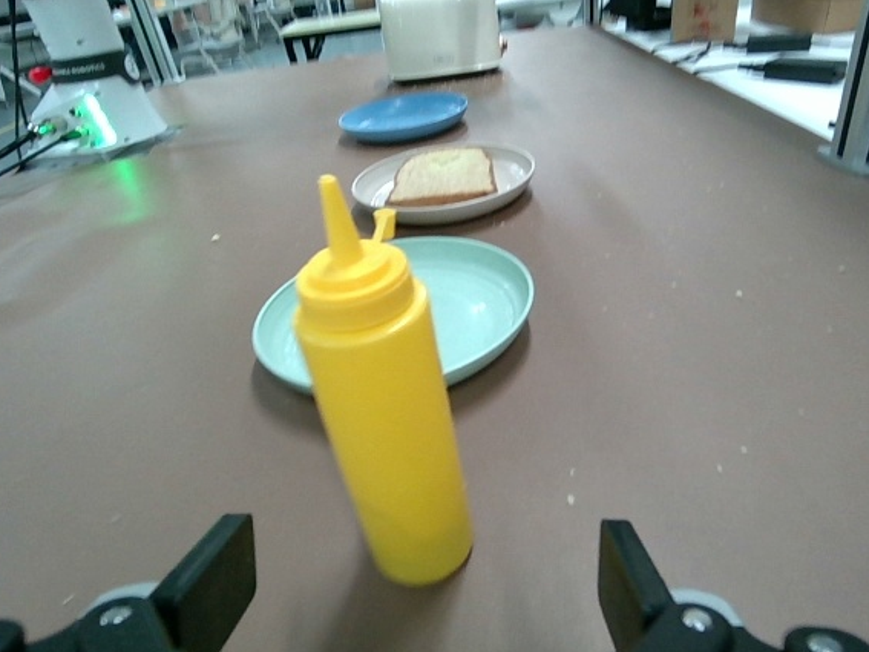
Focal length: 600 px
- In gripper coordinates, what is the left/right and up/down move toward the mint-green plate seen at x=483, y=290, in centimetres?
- right by 2.3 cm / up by 4.4 cm
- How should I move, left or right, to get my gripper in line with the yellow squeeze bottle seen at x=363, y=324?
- left
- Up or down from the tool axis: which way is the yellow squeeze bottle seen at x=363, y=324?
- up
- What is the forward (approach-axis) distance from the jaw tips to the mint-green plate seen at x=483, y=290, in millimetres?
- 299 mm
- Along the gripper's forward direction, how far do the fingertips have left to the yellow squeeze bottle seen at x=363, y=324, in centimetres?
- 3.0 cm
